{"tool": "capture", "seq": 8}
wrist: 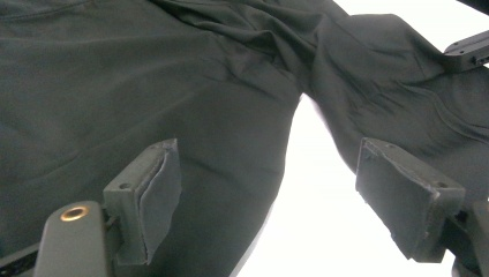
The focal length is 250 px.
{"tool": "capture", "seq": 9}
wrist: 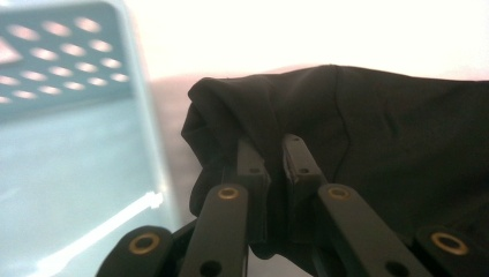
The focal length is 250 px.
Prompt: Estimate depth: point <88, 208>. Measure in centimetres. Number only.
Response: 16.3

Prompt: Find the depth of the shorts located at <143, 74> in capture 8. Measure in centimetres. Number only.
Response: 17.8

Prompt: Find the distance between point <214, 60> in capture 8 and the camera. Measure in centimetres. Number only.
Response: 19.6

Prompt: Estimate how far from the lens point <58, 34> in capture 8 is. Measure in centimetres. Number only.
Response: 18.4

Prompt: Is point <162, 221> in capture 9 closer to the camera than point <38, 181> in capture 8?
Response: Nope

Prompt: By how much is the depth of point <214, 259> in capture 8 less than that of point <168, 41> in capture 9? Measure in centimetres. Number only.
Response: 9.3

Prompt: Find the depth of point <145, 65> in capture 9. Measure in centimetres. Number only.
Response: 20.5

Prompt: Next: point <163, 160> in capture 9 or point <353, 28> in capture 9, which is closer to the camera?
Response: point <163, 160> in capture 9

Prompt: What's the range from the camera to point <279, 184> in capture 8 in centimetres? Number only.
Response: 15.1

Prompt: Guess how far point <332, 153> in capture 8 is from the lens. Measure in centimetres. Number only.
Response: 16.9

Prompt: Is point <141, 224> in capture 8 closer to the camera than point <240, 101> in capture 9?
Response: Yep

